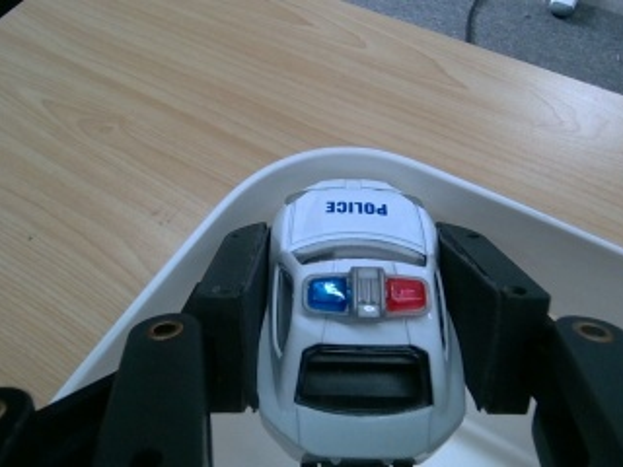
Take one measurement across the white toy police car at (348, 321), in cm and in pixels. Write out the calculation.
Actual span ≈ 3.8 cm
Edges: (265, 321), (448, 321)
Apparent span = 448 − 265 = 183 px
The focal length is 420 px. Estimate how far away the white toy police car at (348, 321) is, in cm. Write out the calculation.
Distance from the camera = focal length × actual span / apparent span = 420 × 3.8 / 183 = 8.7 cm
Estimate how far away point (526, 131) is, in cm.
29.3
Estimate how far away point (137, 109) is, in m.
0.307
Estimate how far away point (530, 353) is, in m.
0.076
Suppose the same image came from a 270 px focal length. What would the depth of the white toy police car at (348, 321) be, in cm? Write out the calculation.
Distance from the camera = focal length × actual span / apparent span = 270 × 3.8 / 183 = 5.6 cm
